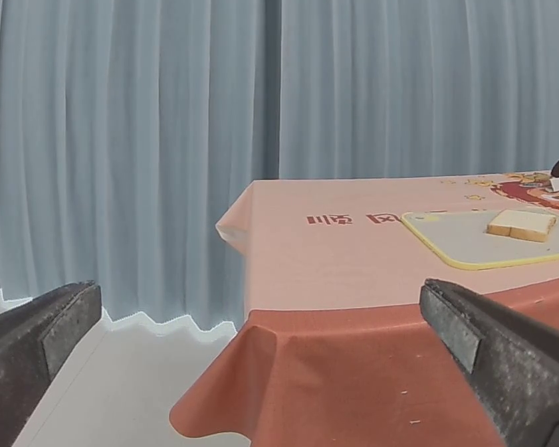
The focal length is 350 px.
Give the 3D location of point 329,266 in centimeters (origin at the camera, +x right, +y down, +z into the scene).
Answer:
(5.1, 4.5, 36.6)

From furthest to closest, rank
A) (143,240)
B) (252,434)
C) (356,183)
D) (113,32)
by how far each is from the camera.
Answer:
1. (143,240)
2. (113,32)
3. (356,183)
4. (252,434)

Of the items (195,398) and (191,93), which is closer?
(195,398)

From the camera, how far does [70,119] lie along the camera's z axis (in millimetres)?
1211

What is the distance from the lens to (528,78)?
4.298 ft

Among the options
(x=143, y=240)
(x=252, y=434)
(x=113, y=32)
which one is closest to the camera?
(x=252, y=434)

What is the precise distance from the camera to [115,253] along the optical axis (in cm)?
140.2

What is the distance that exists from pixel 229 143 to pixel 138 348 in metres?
0.924

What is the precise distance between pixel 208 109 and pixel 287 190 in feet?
2.145

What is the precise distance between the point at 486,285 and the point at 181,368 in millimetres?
1247

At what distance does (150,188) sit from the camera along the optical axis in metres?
1.305

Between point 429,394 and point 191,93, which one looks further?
point 191,93

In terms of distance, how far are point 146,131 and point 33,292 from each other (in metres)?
0.963

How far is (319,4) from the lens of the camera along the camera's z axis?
3.774 feet

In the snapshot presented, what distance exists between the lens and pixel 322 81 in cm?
123.2

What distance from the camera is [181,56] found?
116.9cm

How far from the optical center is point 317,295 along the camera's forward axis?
12.15 inches

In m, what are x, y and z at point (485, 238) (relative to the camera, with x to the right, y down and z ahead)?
(0.260, 0.030, 0.418)

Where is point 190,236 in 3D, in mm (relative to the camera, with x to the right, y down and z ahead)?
(-350, 57, 1375)

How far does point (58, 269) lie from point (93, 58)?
3.140 feet

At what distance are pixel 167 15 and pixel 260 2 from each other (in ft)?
1.206

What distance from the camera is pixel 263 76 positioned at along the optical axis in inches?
47.21
